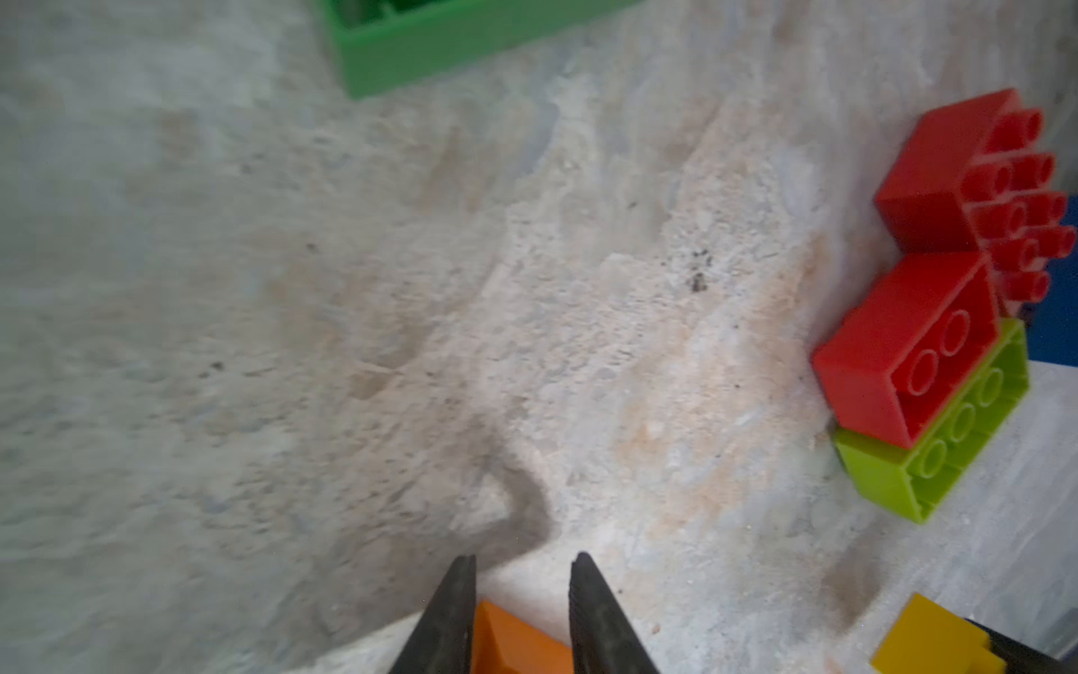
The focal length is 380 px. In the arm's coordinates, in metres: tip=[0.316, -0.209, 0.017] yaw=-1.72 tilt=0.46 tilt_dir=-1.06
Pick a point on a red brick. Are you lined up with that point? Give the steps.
Red brick: at (897, 361)
Spot straight below the gripper: (518, 554)
Offset right in the image ≈ 0.100 m
Offset up in the image ≈ 0.045 m
Image right, in the arm's axes = (cos(yaw), sin(yaw)) = (cos(-1.72), sin(-1.72)) = (-0.149, -0.989)
Image up, in the arm's axes = (-sin(yaw), cos(yaw)) = (0.989, -0.149)
Move = offset right × image right + offset up × image up = 0.100 × (-0.149, -0.989) + 0.045 × (0.989, -0.149) = (0.030, -0.106) m
Target = tip + move = (0.316, -0.209) + (0.030, -0.106) = (0.346, -0.315) m
Length of the move = √(0.030² + (-0.106)²) = 0.110 m
Lined up (within 0.02 m)? 0.110 ≥ 0.02, so no
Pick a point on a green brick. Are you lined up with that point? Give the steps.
Green brick: at (444, 46)
Spot straight below the gripper: (518, 554)
Offset right in the image ≈ -0.016 m
Offset up in the image ≈ 0.102 m
Image right, in the arm's axes = (cos(yaw), sin(yaw)) = (cos(-1.72), sin(-1.72)) = (-0.149, -0.989)
Image up, in the arm's axes = (-sin(yaw), cos(yaw)) = (0.989, -0.149)
Move = offset right × image right + offset up × image up = -0.016 × (-0.149, -0.989) + 0.102 × (0.989, -0.149) = (0.103, 0.001) m
Target = tip + move = (0.316, -0.209) + (0.103, 0.001) = (0.419, -0.208) m
Length of the move = √(0.103² + 0.001²) = 0.103 m
Lined up (within 0.02 m)? 0.103 ≥ 0.02, so no
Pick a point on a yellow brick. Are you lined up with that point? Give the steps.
Yellow brick: at (928, 642)
Spot straight below the gripper: (518, 554)
Offset right in the image ≈ 0.172 m
Offset up in the image ≈ -0.073 m
Image right, in the arm's axes = (cos(yaw), sin(yaw)) = (cos(-1.72), sin(-1.72)) = (-0.149, -0.989)
Image up, in the arm's axes = (-sin(yaw), cos(yaw)) = (0.989, -0.149)
Move = offset right × image right + offset up × image up = 0.172 × (-0.149, -0.989) + (-0.073) × (0.989, -0.149) = (-0.098, -0.159) m
Target = tip + move = (0.316, -0.209) + (-0.098, -0.159) = (0.218, -0.368) m
Length of the move = √((-0.098)² + (-0.159)²) = 0.187 m
Lined up (within 0.02 m)? 0.187 ≥ 0.02, so no
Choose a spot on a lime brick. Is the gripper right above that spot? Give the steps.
Lime brick: at (932, 467)
Spot straight below the gripper: (518, 554)
Offset right in the image ≈ 0.136 m
Offset up in the image ≈ 0.008 m
Image right, in the arm's axes = (cos(yaw), sin(yaw)) = (cos(-1.72), sin(-1.72)) = (-0.149, -0.989)
Image up, in the arm's axes = (-sin(yaw), cos(yaw)) = (0.989, -0.149)
Move = offset right × image right + offset up × image up = 0.136 × (-0.149, -0.989) + 0.008 × (0.989, -0.149) = (-0.012, -0.136) m
Target = tip + move = (0.316, -0.209) + (-0.012, -0.136) = (0.304, -0.345) m
Length of the move = √((-0.012)² + (-0.136)²) = 0.137 m
Lined up (within 0.02 m)? 0.137 ≥ 0.02, so no
